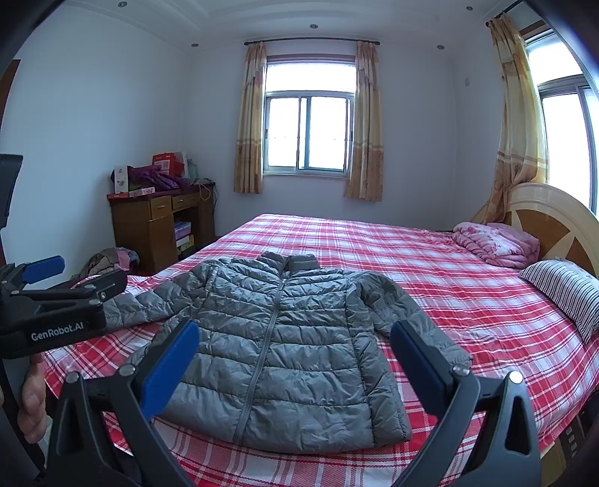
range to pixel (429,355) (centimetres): 8.1
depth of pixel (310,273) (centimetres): 70.2
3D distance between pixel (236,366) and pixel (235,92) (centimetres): 282.0
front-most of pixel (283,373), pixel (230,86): pixel (283,373)
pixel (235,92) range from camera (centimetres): 213.1
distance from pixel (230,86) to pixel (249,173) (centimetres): 117.6
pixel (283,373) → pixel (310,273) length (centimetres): 39.0
